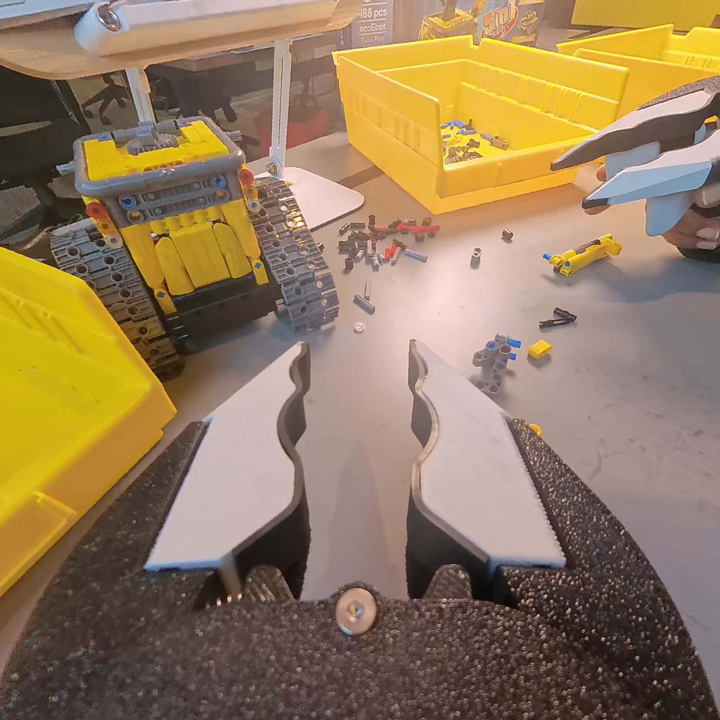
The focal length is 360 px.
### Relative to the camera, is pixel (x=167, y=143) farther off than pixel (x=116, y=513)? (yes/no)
yes

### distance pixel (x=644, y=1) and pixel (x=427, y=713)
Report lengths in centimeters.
around 116 cm

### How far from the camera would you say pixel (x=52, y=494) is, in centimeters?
around 15 cm

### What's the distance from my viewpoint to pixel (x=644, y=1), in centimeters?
around 74 cm

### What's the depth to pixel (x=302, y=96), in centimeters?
around 194 cm

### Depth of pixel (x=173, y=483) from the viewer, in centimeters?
around 8 cm

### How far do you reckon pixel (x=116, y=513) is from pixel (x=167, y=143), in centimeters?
around 23 cm

